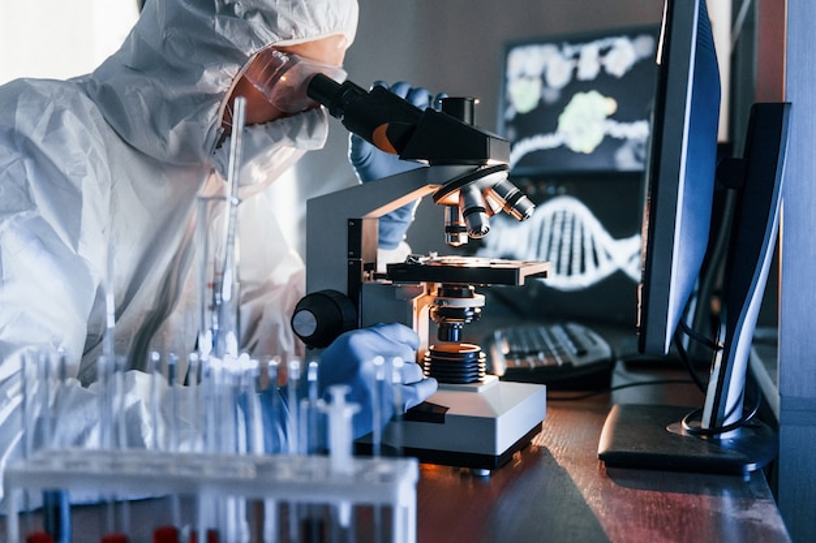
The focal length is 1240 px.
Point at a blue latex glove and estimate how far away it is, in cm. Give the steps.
Position in the image: (390, 166)
Edge pixels: (382, 248), (399, 82)
Apparent size = √((399 − 382)² + (248 − 82)²) = 167 px
Physical size ≈ 18.9 cm
Distance = focal length × physical size ÷ apparent size = 1240 × 18.9 ÷ 167 = 140.3 cm
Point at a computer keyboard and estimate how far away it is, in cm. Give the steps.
Position in the image: (552, 356)
Edge pixels: (486, 349), (613, 362)
Apparent size = √((613 − 486)² + (362 − 349)²) = 128 px
Physical size ≈ 14.7 cm
Distance = focal length × physical size ÷ apparent size = 1240 × 14.7 ÷ 128 = 142.4 cm
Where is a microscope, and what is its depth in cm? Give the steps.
Position in the image: (429, 278)
Edge pixels: (378, 90), (468, 465)
Apparent size = √((468 − 378)² + (465 − 90)²) = 386 px
Physical size ≈ 34.8 cm
Distance = focal length × physical size ÷ apparent size = 1240 × 34.8 ÷ 386 = 111.8 cm
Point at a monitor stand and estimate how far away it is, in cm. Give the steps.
Position in the image: (678, 444)
Edge pixels: (601, 434), (776, 453)
Apparent size = √((776 − 601)² + (453 − 434)²) = 176 px
Physical size ≈ 15.4 cm
Distance = focal length × physical size ÷ apparent size = 1240 × 15.4 ÷ 176 = 108.5 cm
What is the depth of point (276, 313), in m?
1.41
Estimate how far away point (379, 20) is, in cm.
153.8
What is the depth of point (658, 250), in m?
1.03
